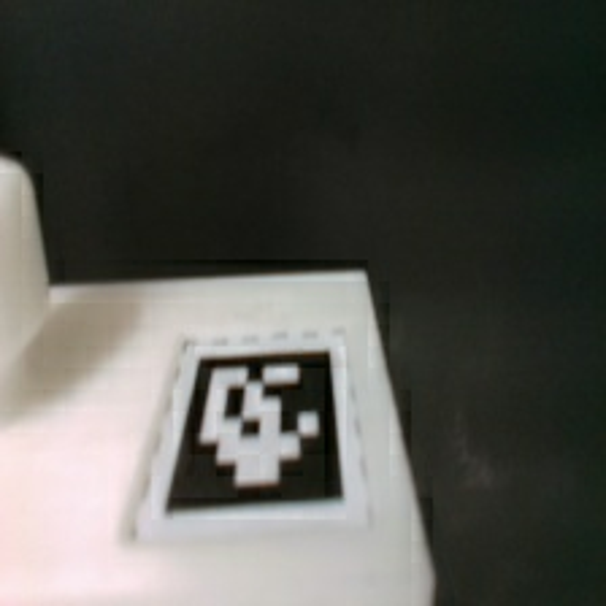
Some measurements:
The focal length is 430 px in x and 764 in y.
camera-to-pixel (585, 442) distance:
6.0 inches
camera-to-pixel (588, 166) distance:
5.2 inches
camera-to-pixel (518, 188) distance:
5.2 inches
camera-to-pixel (423, 380) distance:
5.7 inches
camera-to-pixel (171, 117) distance:
4.9 inches
camera-to-pixel (491, 36) distance:
4.8 inches
pixel (123, 247) range from camera:
5.2 inches
